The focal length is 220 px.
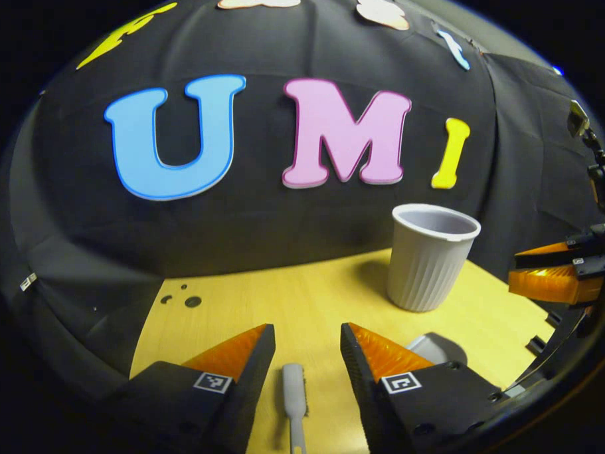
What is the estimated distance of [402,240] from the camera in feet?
1.353

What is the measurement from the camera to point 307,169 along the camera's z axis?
493 millimetres

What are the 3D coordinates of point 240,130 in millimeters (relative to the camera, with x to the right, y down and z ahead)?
(-138, -242, 411)

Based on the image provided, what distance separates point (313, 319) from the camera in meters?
0.470

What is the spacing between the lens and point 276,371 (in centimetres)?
32.7

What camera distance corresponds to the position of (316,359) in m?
0.354

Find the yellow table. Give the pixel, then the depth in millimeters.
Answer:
[315, 300], 534 millimeters

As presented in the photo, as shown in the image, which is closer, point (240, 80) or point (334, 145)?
point (240, 80)

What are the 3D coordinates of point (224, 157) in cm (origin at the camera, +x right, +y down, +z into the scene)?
(-17.1, -17.5, 42.3)

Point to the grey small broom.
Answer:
(295, 400)

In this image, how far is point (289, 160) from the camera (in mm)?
473

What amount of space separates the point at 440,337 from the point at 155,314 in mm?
745

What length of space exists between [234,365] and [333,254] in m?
0.577

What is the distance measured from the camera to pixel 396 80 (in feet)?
1.365

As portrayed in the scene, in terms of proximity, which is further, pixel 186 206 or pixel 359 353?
pixel 186 206

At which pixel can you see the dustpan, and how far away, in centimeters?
(432,350), 31.6 centimeters

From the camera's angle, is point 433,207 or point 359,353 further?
point 433,207

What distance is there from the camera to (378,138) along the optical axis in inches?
19.37

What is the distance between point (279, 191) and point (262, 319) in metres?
0.361

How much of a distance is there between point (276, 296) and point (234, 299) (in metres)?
0.121
